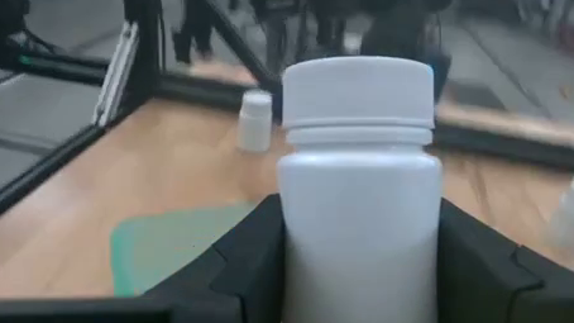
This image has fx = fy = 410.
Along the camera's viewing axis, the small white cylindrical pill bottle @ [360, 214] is 0.08 meters out.
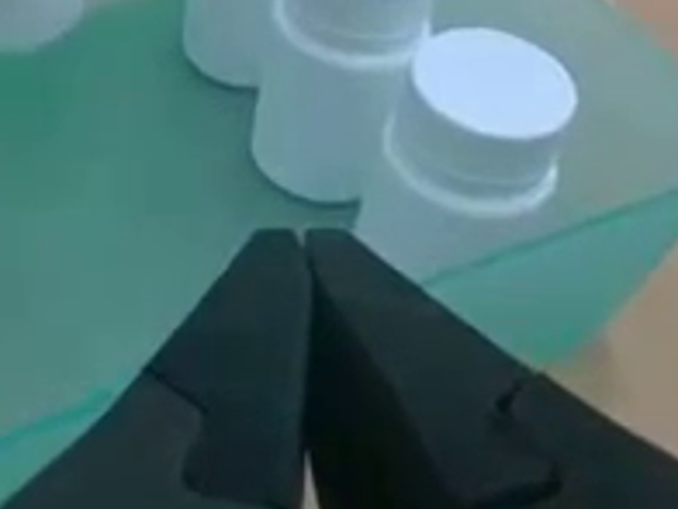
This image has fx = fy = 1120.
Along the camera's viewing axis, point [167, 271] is 0.29 meters out.
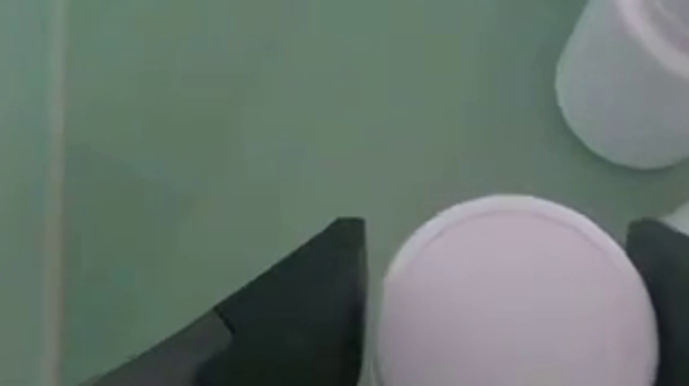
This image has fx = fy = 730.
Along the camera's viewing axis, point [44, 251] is 0.17 meters out.
